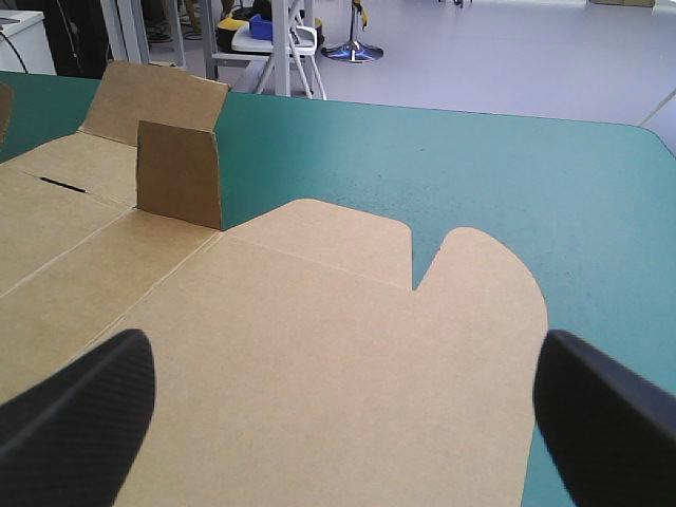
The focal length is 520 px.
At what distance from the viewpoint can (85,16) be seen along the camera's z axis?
2430 mm

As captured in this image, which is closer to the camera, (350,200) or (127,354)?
(127,354)

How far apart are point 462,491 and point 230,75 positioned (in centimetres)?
220.0

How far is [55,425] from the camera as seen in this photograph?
0.275 ft

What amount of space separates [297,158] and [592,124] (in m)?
0.428

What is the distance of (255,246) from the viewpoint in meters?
0.456

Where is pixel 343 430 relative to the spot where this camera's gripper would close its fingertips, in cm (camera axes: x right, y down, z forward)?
(0.3, 8.7, 18.7)

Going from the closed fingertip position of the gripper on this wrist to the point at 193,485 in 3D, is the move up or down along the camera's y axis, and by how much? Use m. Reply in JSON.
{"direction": "down", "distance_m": 0.103}

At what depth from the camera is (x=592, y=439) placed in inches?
3.88

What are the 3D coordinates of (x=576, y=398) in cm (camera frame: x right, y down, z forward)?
(4.7, 3.3, 10.4)

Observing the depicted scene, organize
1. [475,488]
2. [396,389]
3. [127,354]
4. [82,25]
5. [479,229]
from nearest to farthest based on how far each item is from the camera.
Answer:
[127,354]
[475,488]
[396,389]
[479,229]
[82,25]

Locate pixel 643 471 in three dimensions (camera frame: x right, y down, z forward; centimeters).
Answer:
(4.8, 3.8, 8.3)

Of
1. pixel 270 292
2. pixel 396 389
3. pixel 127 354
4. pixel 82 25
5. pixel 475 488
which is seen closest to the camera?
pixel 127 354

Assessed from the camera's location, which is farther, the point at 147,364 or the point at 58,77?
the point at 58,77

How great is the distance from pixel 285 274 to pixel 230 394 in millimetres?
123

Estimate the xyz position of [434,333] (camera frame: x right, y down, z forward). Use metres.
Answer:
(0.071, 0.076, 0.379)

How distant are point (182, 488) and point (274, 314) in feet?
0.449

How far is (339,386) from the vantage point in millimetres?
335

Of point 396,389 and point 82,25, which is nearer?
point 396,389

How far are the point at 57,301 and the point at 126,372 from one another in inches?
12.72

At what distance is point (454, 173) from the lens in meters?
0.586

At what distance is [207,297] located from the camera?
39.8 cm

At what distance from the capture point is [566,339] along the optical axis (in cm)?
11.3

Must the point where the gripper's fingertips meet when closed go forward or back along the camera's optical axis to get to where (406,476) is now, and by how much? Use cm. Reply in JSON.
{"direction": "forward", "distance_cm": 16.5}

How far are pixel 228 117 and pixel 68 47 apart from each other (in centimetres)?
220.9

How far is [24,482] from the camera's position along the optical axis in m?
0.075

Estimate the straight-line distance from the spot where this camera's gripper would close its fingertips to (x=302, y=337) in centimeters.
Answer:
25.2
